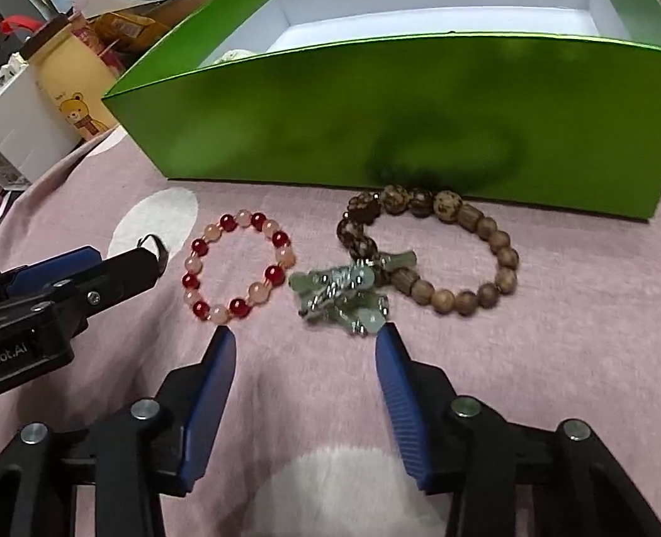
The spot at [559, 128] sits 4.0 in from the camera.
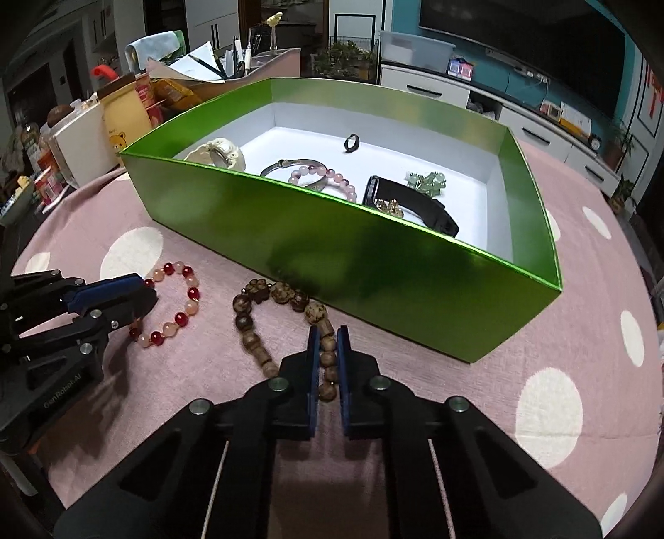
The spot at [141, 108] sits 9.1 in from the camera.
